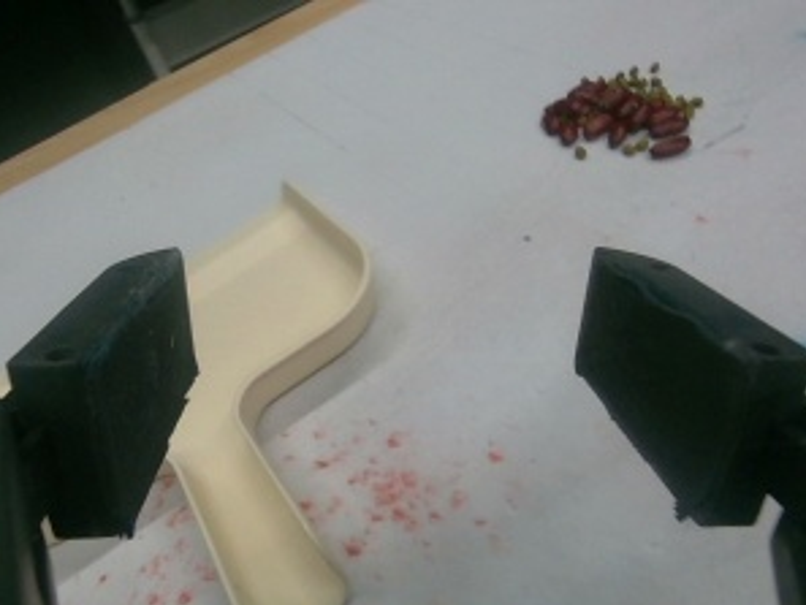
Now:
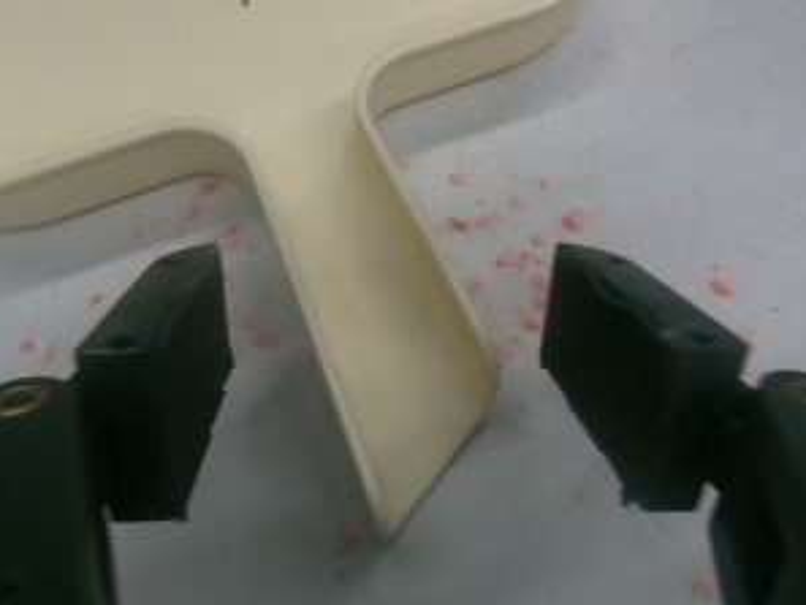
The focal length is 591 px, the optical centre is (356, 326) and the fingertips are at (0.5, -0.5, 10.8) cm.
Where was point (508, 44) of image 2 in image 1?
[333, 342]
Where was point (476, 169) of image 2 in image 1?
[329, 424]
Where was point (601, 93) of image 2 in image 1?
[401, 352]
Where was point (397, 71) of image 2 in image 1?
[260, 384]
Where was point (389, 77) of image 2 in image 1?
[256, 390]
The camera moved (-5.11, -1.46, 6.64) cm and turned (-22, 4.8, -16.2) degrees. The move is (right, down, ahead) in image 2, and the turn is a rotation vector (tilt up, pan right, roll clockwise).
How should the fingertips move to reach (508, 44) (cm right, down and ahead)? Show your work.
Same point in image 1: (333, 342)
Lens distortion: small
Corrected for the turn = (333, 342) rotated by (22, -4.8, 16.2) degrees = (310, 93)
Shift in x = 310 − 508 = -198 px
Pixels from centre = 310 − 356 = -46 px
Depth = (focal length × move right − pixels from centre × move ahead) ÷ shift = (591 × (-5.11) − (-46) × 6.64) ÷ (-198) = (-3020.01 − (-305.44)) ÷ (-198) = -2714.57 ÷ (-198) = 13.7 cm
Right of the camera = (x − centre x) × depth ÷ focal length = (508 − 356) × 13.7 ÷ 591 = 3.5 cm
Down from the camera = (y − centre y) × depth ÷ focal length = (44 − 326) × 13.7 ÷ 591 = -6.5 cm
Offset = (right, down, depth) − fingertips = (3.5, -6.5, 13.7) − (0.5, -0.5, 10.8) = (3.0, -6.0, 2.9) cm
Would closing now pinch that exact spot? no
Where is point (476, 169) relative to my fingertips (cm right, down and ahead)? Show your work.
Same point in image 1: (329, 424)
Lens distortion: small
Corrected for the turn = (329, 424) rotated by (22, -4.8, 16.2) degrees = (284, 178)
Shift in x = 284 − 476 = -192 px
Pixels from centre = 284 − 356 = -72 px
Depth = (focal length × move right − pixels from centre × move ahead) ÷ shift = (591 × (-5.11) − (-72) × 6.64) ÷ (-192) = (-3020.01 − (-478.08)) ÷ (-192) = -2541.93 ÷ (-192) = 13.2 cm
Right of the camera = (x − centre x) × depth ÷ focal length = (476 − 356) × 13.2 ÷ 591 = 2.7 cm
Down from the camera = (y − centre y) × depth ÷ focal length = (169 − 326) × 13.2 ÷ 591 = -3.5 cm
Offset = (right, down, depth) − fingertips = (2.7, -3.5, 13.2) − (0.5, -0.5, 10.8) = (2.2, -3.0, 2.4) cm
Would closing now pinch that exact spot? no
